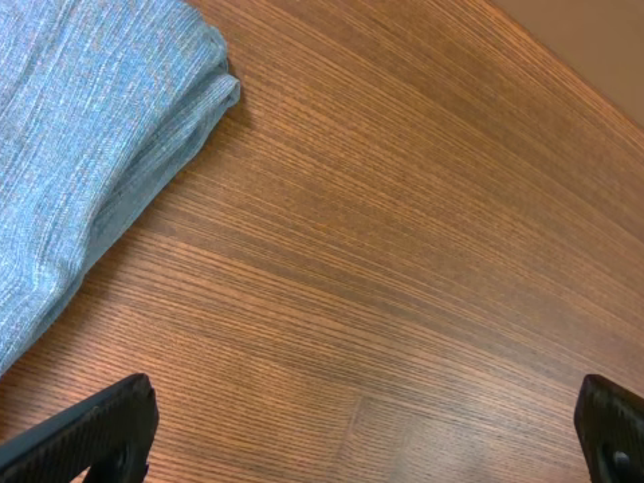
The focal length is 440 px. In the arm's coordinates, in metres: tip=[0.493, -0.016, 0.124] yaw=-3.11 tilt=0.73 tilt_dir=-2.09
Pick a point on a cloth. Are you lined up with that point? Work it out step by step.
Cloth: at (90, 87)
Going straight down, the gripper lands at: (251, 345)
Error right in the image ≈ -0.074 m
Error up in the image ≈ 0.102 m
Image right, in the arm's axes = (cos(yaw), sin(yaw)) = (cos(-3.11), sin(-3.11)) = (-1.000, -0.032)
Image up, in the arm's axes = (-sin(yaw), cos(yaw)) = (0.032, -1.000)
Move = error right × image right + error up × image up = -0.074 × (-1.000, -0.032) + 0.102 × (0.032, -1.000) = (0.077, -0.100) m
Target = tip + move = (0.493, -0.016) + (0.077, -0.100) = (0.570, -0.116) m
Distance to move = √(0.077² + (-0.100)²) = 0.126 m
Lined up (within 0.02 m)? 0.126 ≥ 0.02, so no
